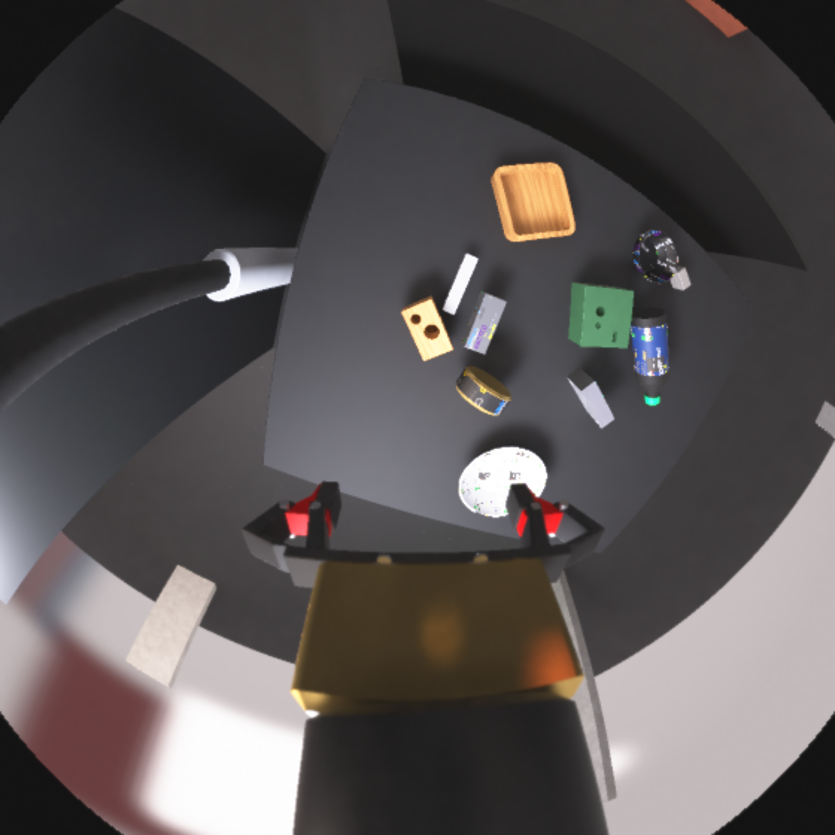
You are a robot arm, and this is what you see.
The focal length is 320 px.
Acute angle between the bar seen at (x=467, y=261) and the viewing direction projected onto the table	17°
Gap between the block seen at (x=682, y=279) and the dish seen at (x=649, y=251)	1.0 cm
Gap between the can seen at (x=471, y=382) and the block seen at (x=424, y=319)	3.6 cm
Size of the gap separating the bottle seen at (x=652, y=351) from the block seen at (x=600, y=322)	1.1 cm
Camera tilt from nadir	28°
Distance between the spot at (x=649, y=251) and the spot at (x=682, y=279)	7.5 cm
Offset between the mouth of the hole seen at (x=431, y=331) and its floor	4.2 cm
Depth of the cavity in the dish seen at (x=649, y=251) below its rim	3.5 cm
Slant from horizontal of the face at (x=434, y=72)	90°
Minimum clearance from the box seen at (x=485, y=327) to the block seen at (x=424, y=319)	1.7 cm
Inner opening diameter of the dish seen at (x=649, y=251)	8.6 cm
